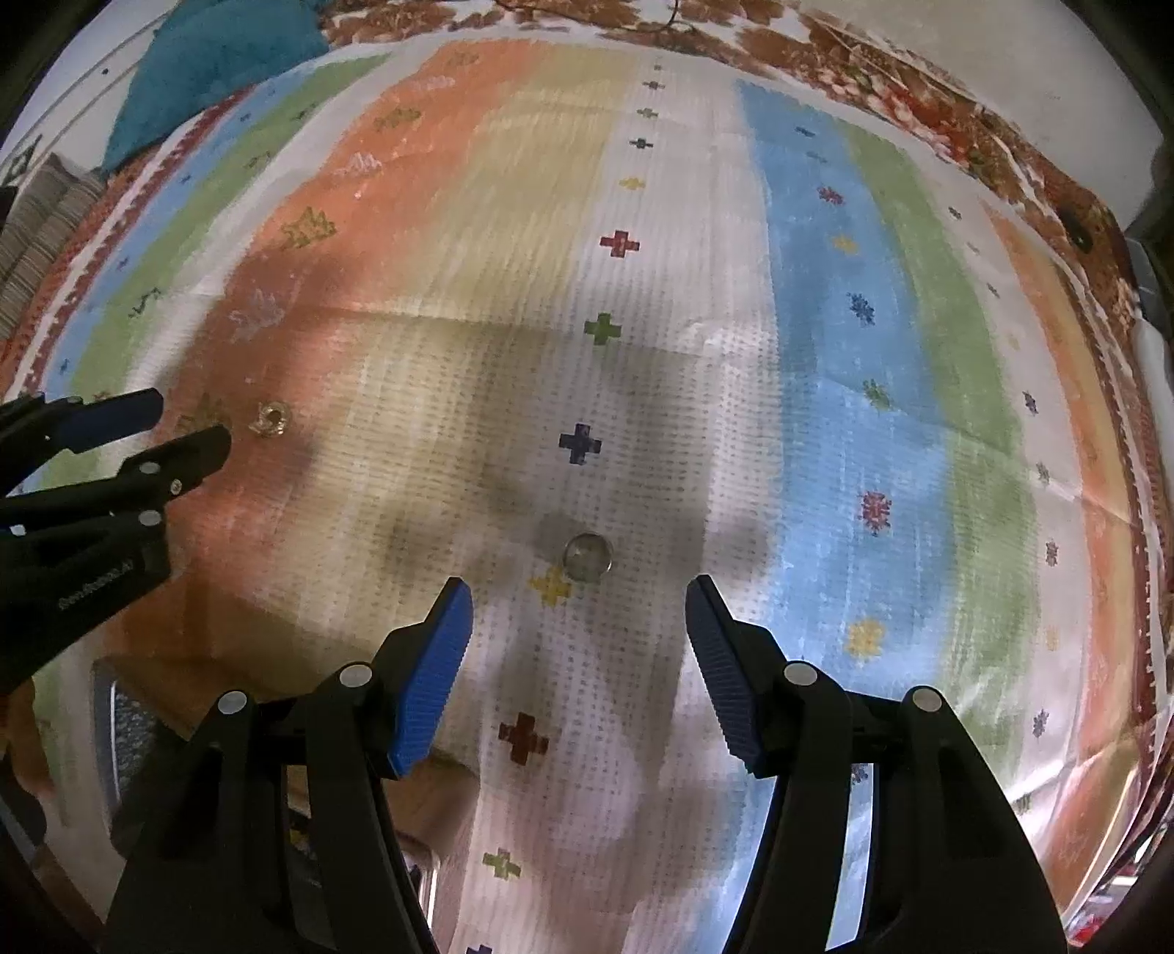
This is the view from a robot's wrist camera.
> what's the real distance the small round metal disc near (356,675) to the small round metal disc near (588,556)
102 mm
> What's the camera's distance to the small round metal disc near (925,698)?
58 mm
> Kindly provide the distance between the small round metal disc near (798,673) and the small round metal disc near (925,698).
27 mm
